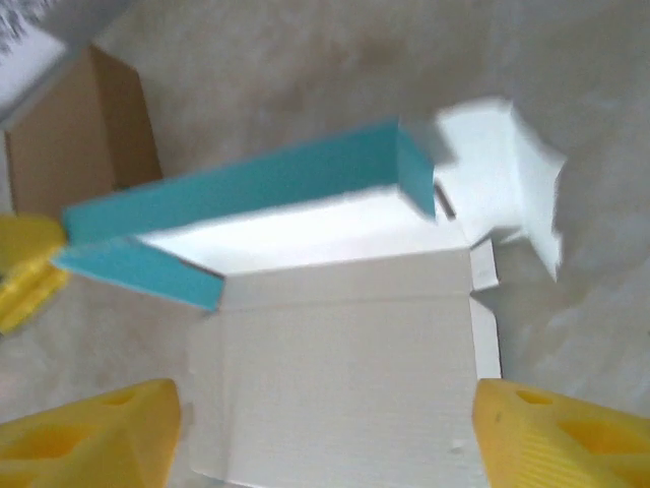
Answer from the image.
**Is it pixel x=430, y=412 or pixel x=312, y=54 that's farther from the camera?**
pixel x=312, y=54

**how much further back is pixel x=72, y=279 compared to pixel x=385, y=266**
approximately 160 mm

**distance camera pixel x=288, y=198**
approximately 146 mm

**Under 260 mm from the camera, pixel x=158, y=194?**
yes

**Work out how far pixel x=158, y=431 is from the camera's viewpoint.**
approximately 83 mm

